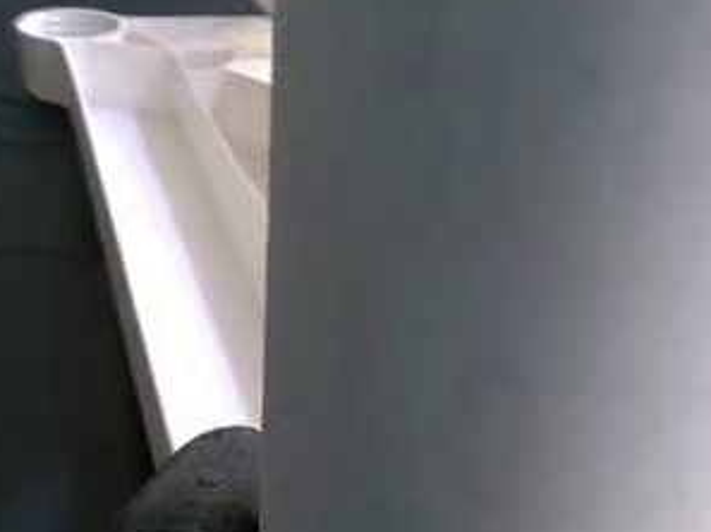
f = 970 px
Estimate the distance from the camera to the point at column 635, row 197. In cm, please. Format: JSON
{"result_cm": 4.9}

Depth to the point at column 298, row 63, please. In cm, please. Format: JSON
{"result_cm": 5.7}

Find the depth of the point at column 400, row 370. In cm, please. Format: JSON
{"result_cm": 5.4}

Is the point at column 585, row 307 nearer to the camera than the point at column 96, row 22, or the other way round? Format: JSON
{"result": "point at column 585, row 307"}

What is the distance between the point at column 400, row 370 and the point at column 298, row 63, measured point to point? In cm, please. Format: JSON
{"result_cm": 1.9}

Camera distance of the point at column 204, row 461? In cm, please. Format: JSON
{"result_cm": 8.0}

